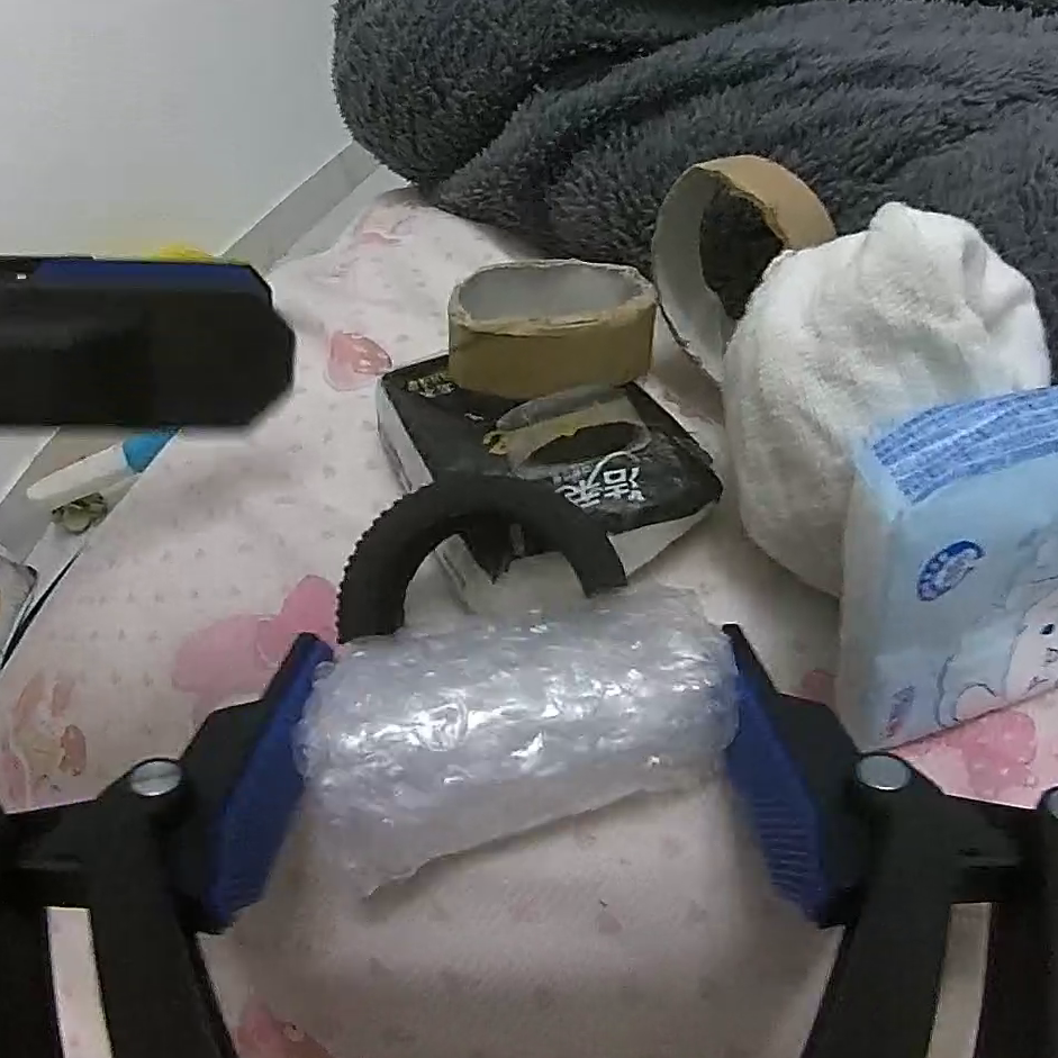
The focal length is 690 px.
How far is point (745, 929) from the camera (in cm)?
8.5
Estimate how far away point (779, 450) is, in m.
0.108
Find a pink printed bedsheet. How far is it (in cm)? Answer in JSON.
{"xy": [604, 985], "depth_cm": 8.2}
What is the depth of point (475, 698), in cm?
9.5
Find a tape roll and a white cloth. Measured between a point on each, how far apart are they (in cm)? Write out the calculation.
Tape roll: pixel (534, 329), depth ~ 14.4 cm
White cloth: pixel (891, 319), depth ~ 9.4 cm
Gap across the image ~ 5.4 cm
Depth gap = 14.4 - 9.4 = 5.0 cm
Straight-line distance = sqrt(gap across the image**2 + depth gap**2) = sqrt(5.4**2 + 5.0**2) = 7.4 cm
